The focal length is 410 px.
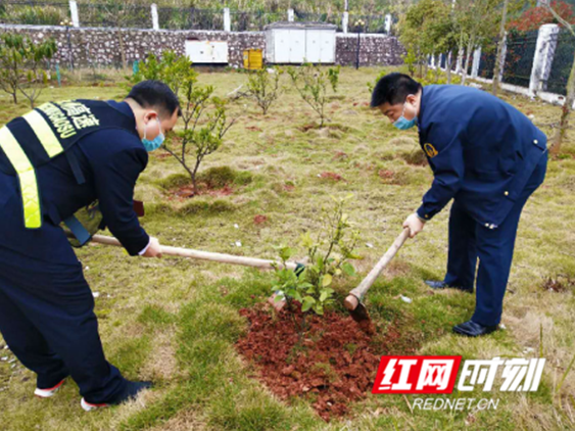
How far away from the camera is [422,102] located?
3.08 m

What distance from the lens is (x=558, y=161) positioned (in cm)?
766

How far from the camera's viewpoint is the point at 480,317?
3138mm

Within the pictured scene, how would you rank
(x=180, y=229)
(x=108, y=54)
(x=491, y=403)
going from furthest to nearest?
(x=108, y=54), (x=180, y=229), (x=491, y=403)

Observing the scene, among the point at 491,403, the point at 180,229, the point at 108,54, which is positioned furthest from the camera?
the point at 108,54

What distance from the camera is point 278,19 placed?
3071 cm

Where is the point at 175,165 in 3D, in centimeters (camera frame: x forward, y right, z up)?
(763, -207, 91)

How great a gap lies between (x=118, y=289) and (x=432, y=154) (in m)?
3.11

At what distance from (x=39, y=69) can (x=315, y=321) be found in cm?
2185

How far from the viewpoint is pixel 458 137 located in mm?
2860

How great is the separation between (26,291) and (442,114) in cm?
282

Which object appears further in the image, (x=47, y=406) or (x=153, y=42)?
(x=153, y=42)

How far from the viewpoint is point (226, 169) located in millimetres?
7097

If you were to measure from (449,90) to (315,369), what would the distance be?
2.22m

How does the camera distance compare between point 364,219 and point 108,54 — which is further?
point 108,54

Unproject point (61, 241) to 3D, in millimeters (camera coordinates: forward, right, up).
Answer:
(2221, -1213, -140)

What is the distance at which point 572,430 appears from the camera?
2278mm

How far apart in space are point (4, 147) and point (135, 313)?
1.85m

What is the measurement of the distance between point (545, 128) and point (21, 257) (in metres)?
11.0

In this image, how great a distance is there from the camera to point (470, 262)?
3726 mm

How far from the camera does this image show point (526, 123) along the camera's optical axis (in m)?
3.11

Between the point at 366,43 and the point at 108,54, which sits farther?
the point at 366,43

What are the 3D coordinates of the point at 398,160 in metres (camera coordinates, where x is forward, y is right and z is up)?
(7.90, 2.12, 1.04)
